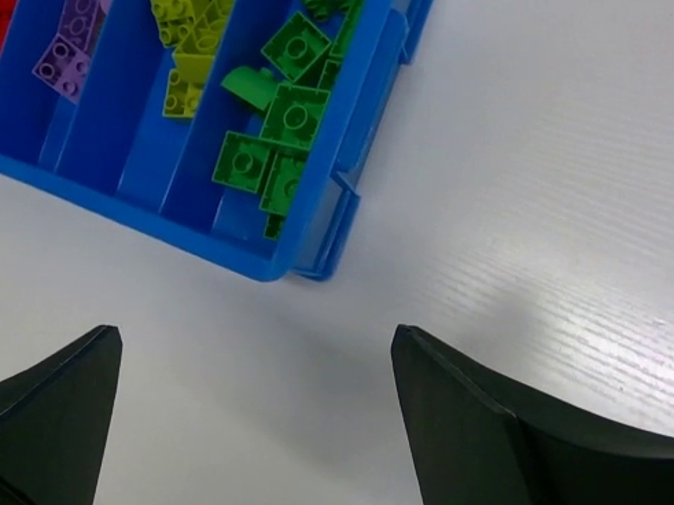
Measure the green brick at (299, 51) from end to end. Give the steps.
Physical size ~ 3.1 cm
Edges: (282, 71), (320, 30)
Size in the image = sqrt((320 - 282)**2 + (71 - 30)**2) = 56 px
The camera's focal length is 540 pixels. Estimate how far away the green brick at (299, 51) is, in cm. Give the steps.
Distance = focal length * physical size / size in the image = 540 * 3.1 / 56 = 29.9 cm
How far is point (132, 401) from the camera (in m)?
0.361
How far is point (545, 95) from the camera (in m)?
0.279
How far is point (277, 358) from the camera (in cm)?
32.3
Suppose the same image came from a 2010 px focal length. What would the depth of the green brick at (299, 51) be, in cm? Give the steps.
Distance = focal length * physical size / size in the image = 2010 * 3.1 / 56 = 111.3 cm
